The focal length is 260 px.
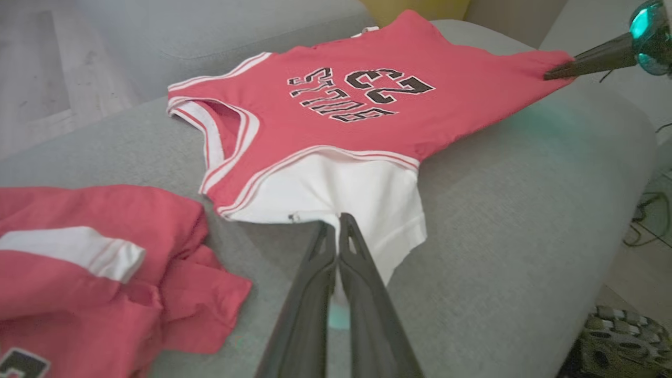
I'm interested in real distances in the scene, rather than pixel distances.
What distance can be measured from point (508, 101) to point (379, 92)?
0.143 m

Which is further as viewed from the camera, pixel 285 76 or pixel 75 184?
pixel 285 76

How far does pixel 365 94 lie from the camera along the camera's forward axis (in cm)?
30.6

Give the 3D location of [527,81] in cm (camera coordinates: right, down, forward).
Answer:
(23.1, -14.4, 30.3)

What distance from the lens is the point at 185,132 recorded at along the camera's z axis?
285 mm

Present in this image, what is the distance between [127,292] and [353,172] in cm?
14.5

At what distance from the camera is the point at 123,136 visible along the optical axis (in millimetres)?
285

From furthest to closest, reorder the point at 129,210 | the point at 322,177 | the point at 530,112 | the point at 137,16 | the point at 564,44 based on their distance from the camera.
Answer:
the point at 564,44 > the point at 137,16 > the point at 530,112 > the point at 129,210 > the point at 322,177

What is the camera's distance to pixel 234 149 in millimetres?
251

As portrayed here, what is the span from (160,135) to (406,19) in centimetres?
39.9

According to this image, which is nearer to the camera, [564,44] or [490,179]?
[490,179]

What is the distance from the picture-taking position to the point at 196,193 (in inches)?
9.08

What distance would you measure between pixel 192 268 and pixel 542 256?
0.943 ft

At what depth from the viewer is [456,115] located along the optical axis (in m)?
0.269

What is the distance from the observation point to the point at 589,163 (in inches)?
11.73

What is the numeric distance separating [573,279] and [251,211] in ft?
0.905

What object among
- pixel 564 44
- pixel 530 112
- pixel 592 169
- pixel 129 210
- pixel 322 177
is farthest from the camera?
pixel 564 44

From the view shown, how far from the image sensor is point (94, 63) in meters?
1.101

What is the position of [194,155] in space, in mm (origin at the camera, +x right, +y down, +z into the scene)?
(-145, -47, 261)

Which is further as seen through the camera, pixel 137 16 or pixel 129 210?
pixel 137 16

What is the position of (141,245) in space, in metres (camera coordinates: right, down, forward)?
(-0.126, 0.029, 0.163)

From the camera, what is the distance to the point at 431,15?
2.329 feet

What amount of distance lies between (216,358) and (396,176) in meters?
0.166
